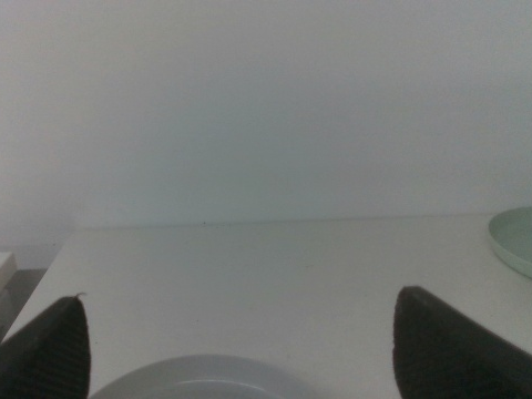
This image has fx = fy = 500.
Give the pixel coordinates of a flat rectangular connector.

Not in view

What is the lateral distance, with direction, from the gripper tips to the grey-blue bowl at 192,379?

1.2 inches left

